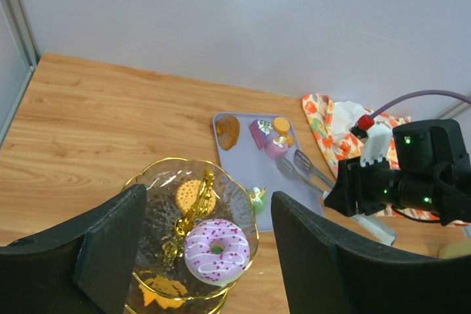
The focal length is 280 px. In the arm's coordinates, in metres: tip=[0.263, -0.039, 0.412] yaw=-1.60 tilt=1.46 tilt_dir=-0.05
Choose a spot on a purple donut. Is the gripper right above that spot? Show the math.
Purple donut: at (217, 250)
Going straight down, the gripper lands at: (170, 267)
Error right in the image ≈ 0.043 m
Error up in the image ≈ 0.014 m
Image right, in the arm's axes = (cos(yaw), sin(yaw)) = (cos(-1.60), sin(-1.60)) = (-0.029, -1.000)
Image up, in the arm's axes = (-sin(yaw), cos(yaw)) = (1.000, -0.029)
Move = error right · image right + error up · image up = 0.043 · (-0.029, -1.000) + 0.014 · (1.000, -0.029) = (0.013, -0.043) m
New position = tip + move = (0.263, -0.039) + (0.013, -0.043) = (0.276, -0.082) m
Distance to move = √(0.013² + (-0.043)²) = 0.045 m
Lined up (within 0.02 m)? 0.045 ≥ 0.02, so no
